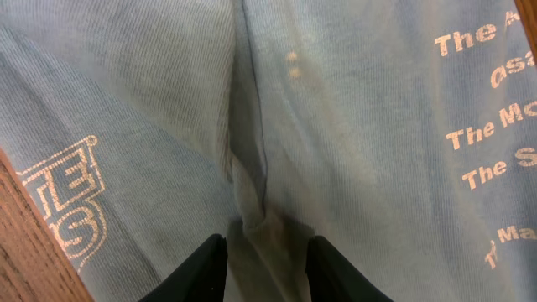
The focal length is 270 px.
the T-shirt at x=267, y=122 forward separation from the fingertips along the tool axis ... 2.8 cm
Wrist camera up/down from the tool axis toward the T-shirt ... Up
